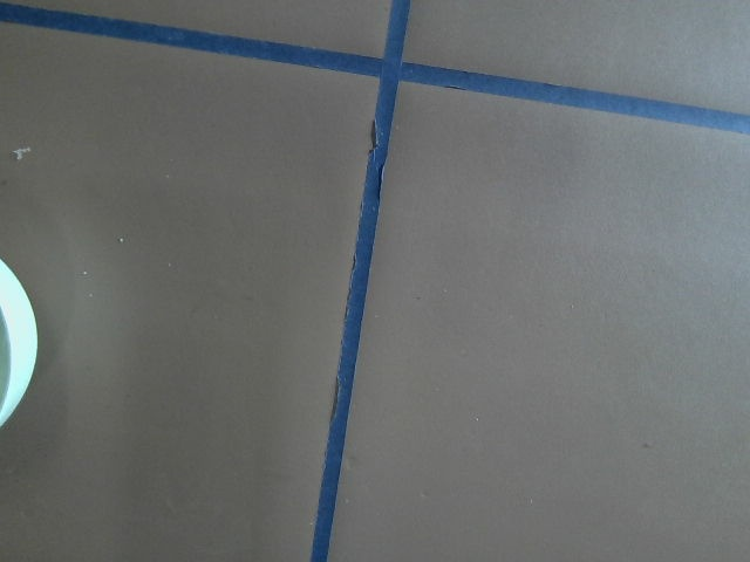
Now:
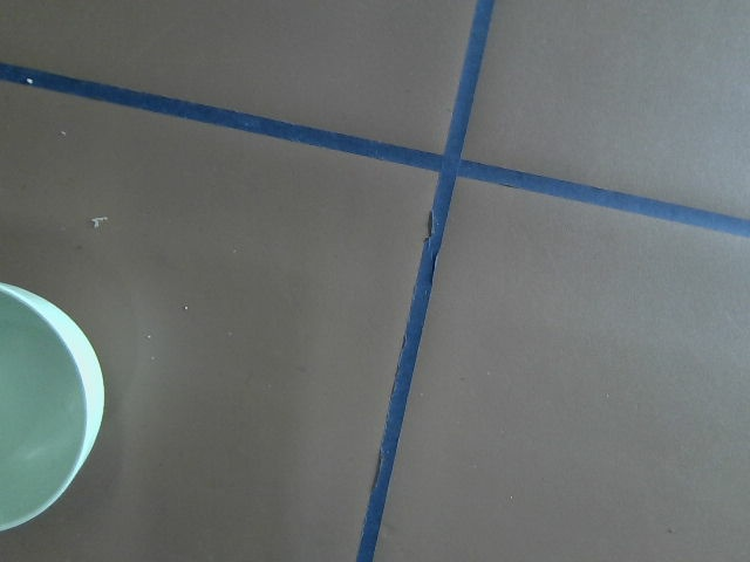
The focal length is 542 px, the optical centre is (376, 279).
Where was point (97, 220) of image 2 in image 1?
[20, 152]
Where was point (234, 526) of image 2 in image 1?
[191, 467]
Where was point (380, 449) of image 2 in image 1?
[337, 377]
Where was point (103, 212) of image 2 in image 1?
[26, 143]
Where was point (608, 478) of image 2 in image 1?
[579, 394]
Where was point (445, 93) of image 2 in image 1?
out of view
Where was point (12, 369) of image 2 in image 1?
out of view
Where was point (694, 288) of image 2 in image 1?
[658, 187]
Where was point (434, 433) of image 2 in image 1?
[392, 358]
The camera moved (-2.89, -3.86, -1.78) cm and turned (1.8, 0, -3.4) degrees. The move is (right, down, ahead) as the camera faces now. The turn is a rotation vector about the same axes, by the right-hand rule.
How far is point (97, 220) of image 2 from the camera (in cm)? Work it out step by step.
Same point in image 1: (20, 152)
Lens distortion: small
Without the rotation = (20, 152) rotated by (-1.8, 0, 3.4) degrees = (30, 149)
Parallax in y = 149 - 220 = -71 px
Pixels from centre = 149 - 279 = -130 px
Depth = (focal length · move down - pixels from centre · move ahead) / parallax = (542 · (-3.86) - (-130) · (-1.78)) / (-71) = (-2092.12 - 231.4) / (-71) = -2323.52 / (-71) = 32.7 cm
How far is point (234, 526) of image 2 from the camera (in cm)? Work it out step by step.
Same point in image 1: (191, 467)
Lens distortion: small
Without the rotation = (191, 467) rotated by (-1.8, 0, 3.4) degrees = (177, 475)
Parallax in x = 177 - 234 = -57 px
Pixels from centre = 177 - 376 = -199 px
Depth = (focal length · move right - pixels from centre · move ahead) / parallax = (542 · (-2.89) - (-199) · (-1.78)) / (-57) = (-1566.38 - 354.22) / (-57) = -1920.6 / (-57) = 33.7 cm
